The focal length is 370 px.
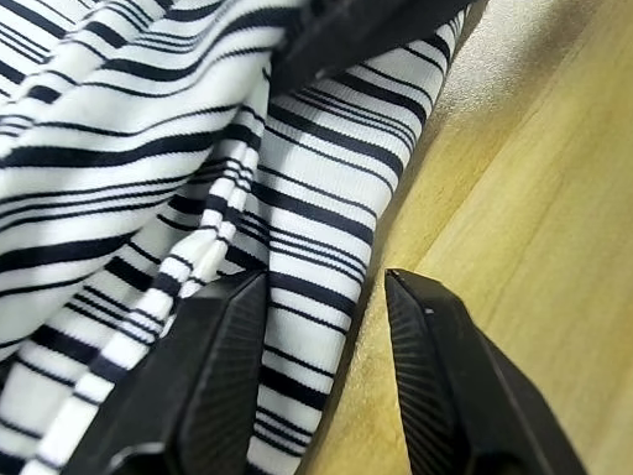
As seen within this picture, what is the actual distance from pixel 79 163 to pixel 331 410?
85mm

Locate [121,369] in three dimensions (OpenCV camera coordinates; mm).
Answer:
(-40, 27, 78)

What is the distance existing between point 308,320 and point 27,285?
2.34 inches

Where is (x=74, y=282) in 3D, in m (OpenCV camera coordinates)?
(-0.052, 0.010, 0.084)

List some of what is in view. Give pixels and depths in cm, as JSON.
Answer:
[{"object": "T-shirt", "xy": [125, 129], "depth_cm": 8.6}]

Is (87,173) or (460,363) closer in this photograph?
(460,363)

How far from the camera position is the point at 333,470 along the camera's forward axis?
3.77 inches

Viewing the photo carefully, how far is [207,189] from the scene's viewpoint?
3.68 inches

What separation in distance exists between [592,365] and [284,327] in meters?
0.085

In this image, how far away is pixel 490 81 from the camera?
124 mm

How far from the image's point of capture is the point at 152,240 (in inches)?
3.59

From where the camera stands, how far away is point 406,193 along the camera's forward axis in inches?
4.68

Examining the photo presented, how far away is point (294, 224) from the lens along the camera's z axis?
96mm

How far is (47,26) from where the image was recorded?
11.0 centimetres

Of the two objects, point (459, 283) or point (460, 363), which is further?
point (459, 283)

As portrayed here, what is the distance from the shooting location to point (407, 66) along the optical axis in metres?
0.112

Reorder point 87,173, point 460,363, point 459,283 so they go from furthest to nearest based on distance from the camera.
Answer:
1. point 459,283
2. point 87,173
3. point 460,363

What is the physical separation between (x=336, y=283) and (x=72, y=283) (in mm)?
58
